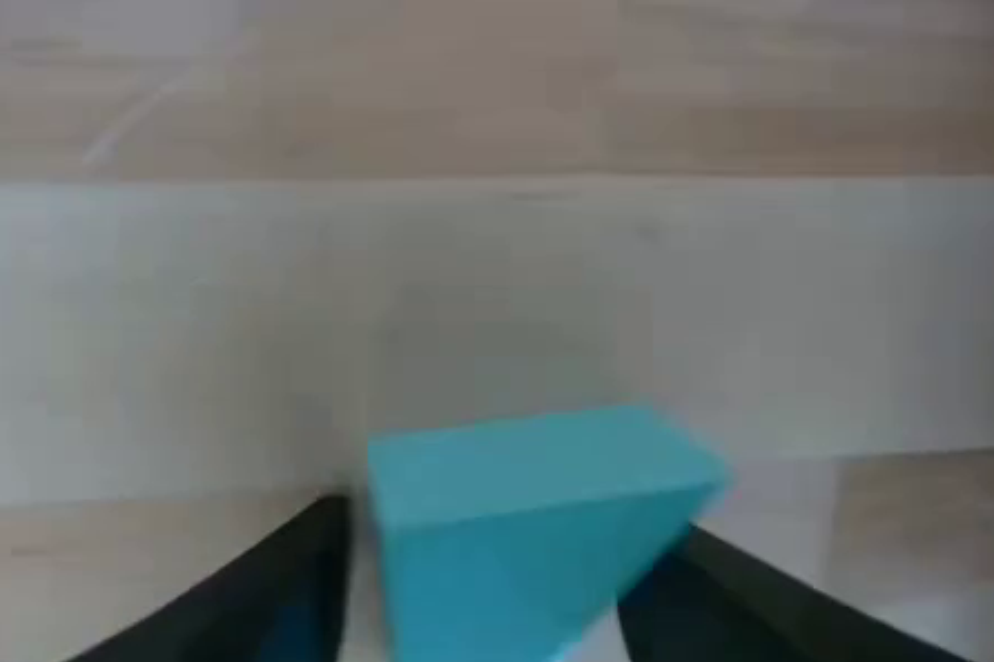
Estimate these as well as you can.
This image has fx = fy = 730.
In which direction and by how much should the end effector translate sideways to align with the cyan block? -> 0.3 cm to the right
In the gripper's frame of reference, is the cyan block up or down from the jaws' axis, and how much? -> 1.6 cm up
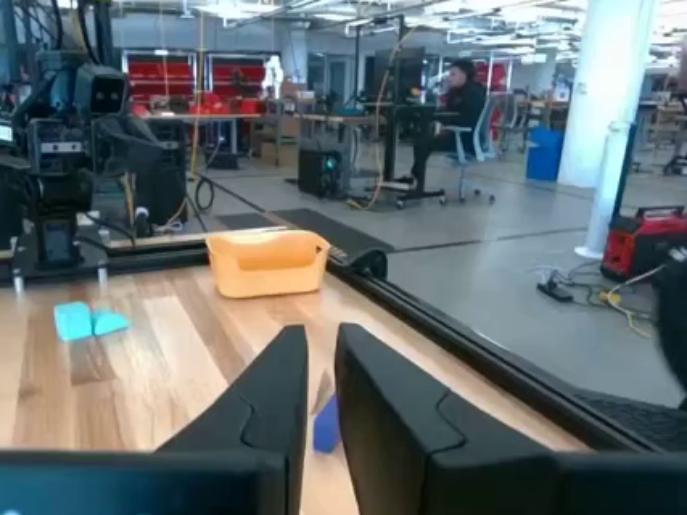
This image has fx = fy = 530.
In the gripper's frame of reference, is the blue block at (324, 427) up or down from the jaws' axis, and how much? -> 19.4 cm down
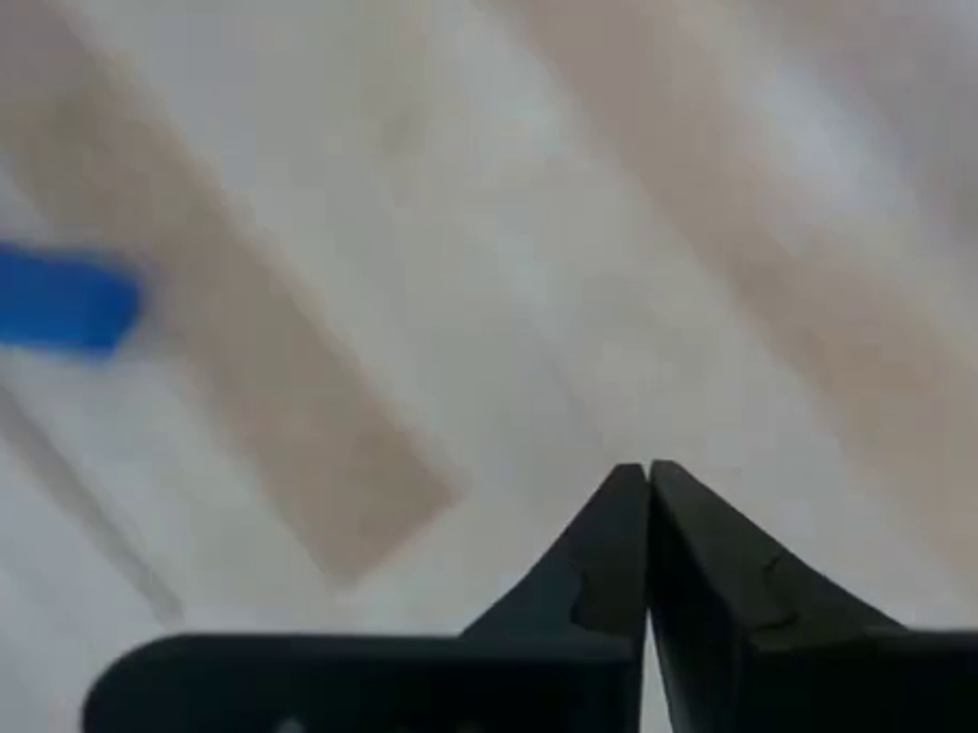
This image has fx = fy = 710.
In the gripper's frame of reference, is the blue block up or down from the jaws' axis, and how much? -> 1.2 cm up
